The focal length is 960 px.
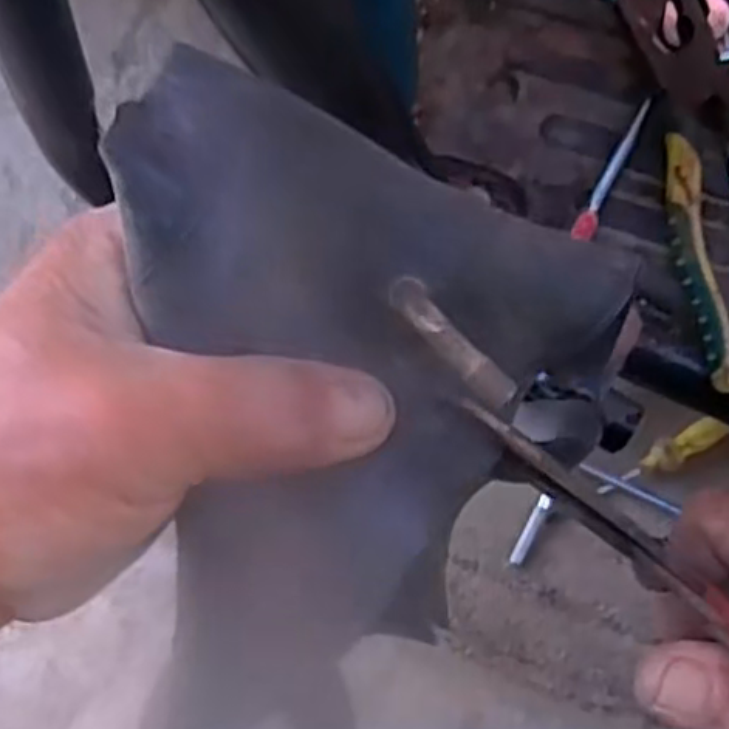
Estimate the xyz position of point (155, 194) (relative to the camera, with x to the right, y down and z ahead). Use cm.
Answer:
(-4.1, -3.2, 19.9)

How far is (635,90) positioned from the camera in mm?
509

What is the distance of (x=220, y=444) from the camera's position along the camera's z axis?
20.5 centimetres

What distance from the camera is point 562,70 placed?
20.44 inches

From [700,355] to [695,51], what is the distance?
0.149 m

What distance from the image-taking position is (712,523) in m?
0.274

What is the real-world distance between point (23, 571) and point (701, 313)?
35.8cm

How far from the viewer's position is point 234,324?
219 millimetres

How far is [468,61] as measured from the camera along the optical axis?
1.709ft

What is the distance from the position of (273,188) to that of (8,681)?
577 millimetres

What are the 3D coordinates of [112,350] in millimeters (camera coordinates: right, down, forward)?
(-52, -2, 207)

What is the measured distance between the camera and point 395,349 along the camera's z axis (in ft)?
0.752

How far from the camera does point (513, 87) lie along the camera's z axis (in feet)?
1.698

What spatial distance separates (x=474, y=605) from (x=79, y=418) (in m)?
0.576

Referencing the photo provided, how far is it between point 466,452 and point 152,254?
3.32 inches

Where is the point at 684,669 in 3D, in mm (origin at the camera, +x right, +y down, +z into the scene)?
(80, 76, 227)

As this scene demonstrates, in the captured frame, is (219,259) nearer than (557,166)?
Yes

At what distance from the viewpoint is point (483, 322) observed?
232 millimetres

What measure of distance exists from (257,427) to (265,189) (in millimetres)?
50
